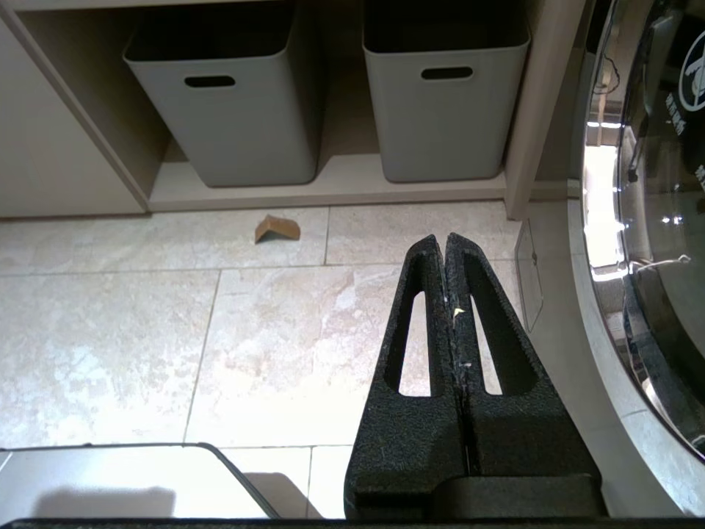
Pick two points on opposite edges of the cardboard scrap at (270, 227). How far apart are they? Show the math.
Actual span ≈ 8.2 cm
Endpoints: (255, 229), (298, 226)
Span in the image = √((298 - 255)² + (229 - 226)²) = 43 px
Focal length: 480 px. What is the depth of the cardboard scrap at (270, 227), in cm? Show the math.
Depth = focal length · actual span / span in the image = 480 · 8.2 / 43 = 91.5 cm
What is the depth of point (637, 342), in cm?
41.1
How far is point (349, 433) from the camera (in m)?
0.743
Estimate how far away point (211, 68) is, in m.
0.730
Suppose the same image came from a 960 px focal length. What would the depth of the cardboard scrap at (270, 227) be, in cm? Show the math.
Depth = focal length · actual span / span in the image = 960 · 8.2 / 43 = 183.1 cm
